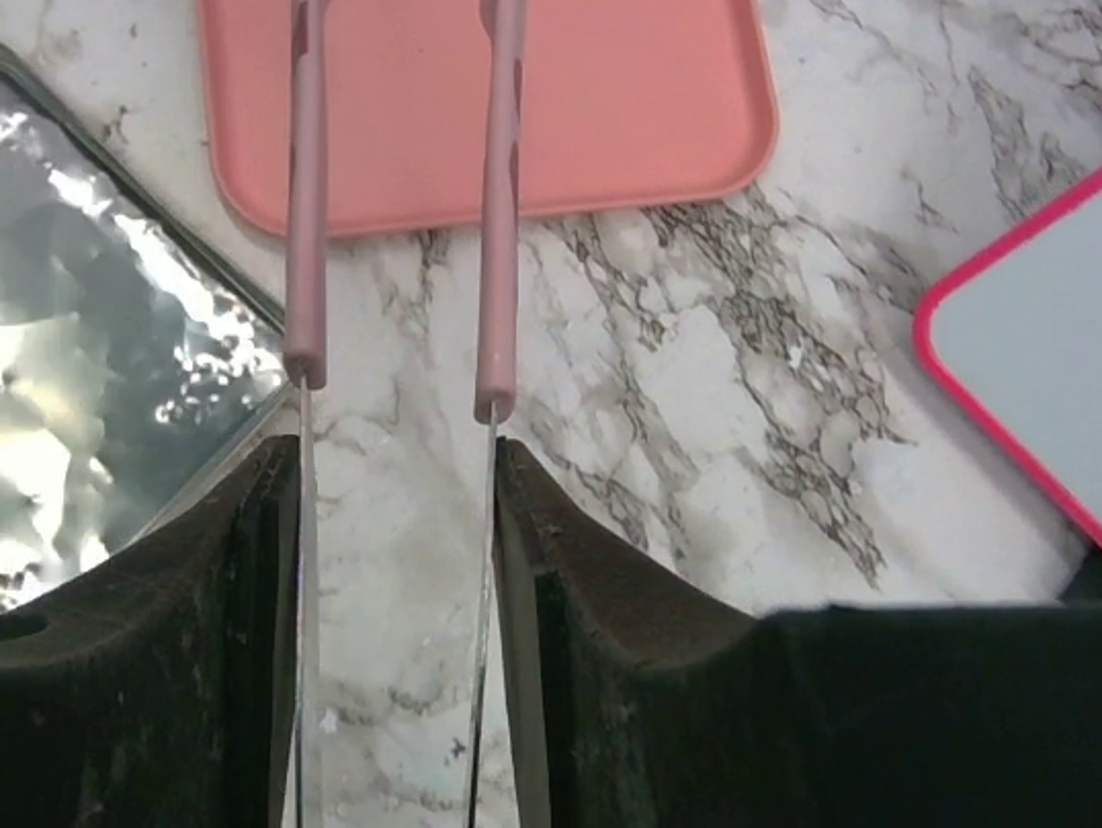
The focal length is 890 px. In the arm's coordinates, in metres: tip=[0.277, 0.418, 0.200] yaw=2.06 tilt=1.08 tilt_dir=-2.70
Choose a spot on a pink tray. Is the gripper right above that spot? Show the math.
Pink tray: at (652, 99)
Going straight down, the gripper lands at: (370, 494)
Offset right in the image ≈ 0.111 m
Offset up in the image ≈ 0.156 m
Image right, in the arm's axes = (cos(yaw), sin(yaw)) = (cos(2.06), sin(2.06)) = (-0.470, 0.883)
Image up, in the arm's axes = (-sin(yaw), cos(yaw)) = (-0.883, -0.470)
Move = offset right × image right + offset up × image up = 0.111 × (-0.470, 0.883) + 0.156 × (-0.883, -0.470) = (-0.190, 0.025) m
Target = tip + move = (0.277, 0.418) + (-0.190, 0.025) = (0.087, 0.443) m
Distance to move = √((-0.190)² + 0.025²) = 0.192 m
Lined up (within 0.02 m)? 0.192 ≥ 0.02, so no
